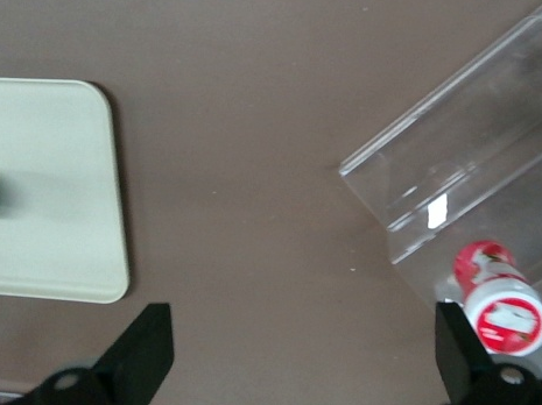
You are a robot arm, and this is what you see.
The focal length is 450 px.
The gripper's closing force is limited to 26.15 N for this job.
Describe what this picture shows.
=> A robot gripper's two black fingers are over a brown surface with a pale tray on the left and a clear plastic container holding a red and white bottle on the right.
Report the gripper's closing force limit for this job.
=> 26.15 N
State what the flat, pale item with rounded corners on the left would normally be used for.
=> Holding or carrying items
how far from the red gum bottle at pixel [500, 299] are the gripper tips right now
[mm]
=> Approx. 199 mm
